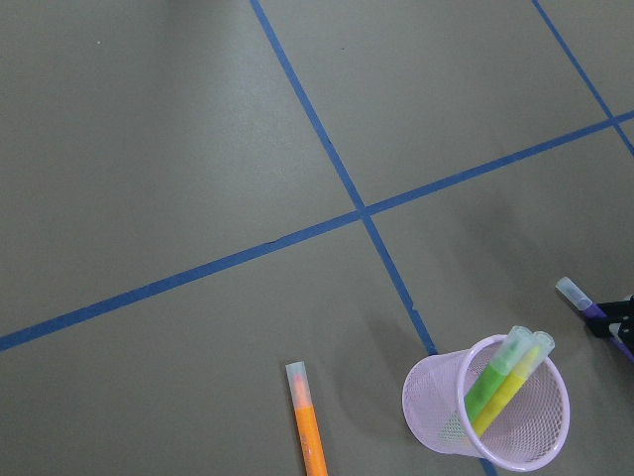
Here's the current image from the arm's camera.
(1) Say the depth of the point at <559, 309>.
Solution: The point at <559, 309> is at a depth of 47.7 cm.
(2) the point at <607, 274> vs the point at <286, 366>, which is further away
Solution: Depth comparison of the point at <607, 274> and the point at <286, 366>: the farther is the point at <607, 274>.
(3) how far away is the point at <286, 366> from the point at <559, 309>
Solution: The direct distance between the point at <559, 309> and the point at <286, 366> works out to 29.5 cm.
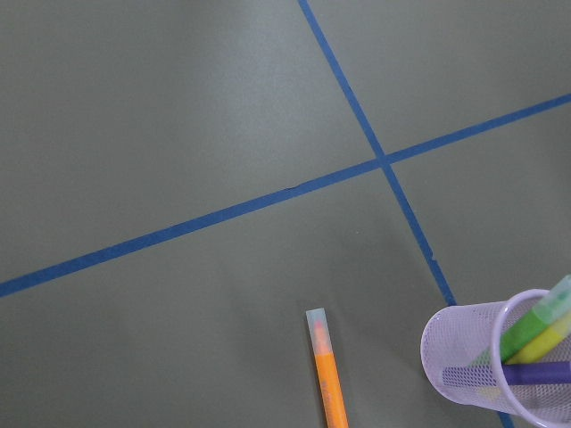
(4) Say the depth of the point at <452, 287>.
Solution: The point at <452, 287> is at a depth of 38.2 cm.
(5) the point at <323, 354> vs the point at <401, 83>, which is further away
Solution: Depth comparison of the point at <323, 354> and the point at <401, 83>: the farther is the point at <401, 83>.
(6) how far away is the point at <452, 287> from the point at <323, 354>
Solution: The direct distance between the point at <323, 354> and the point at <452, 287> works out to 14.3 cm.
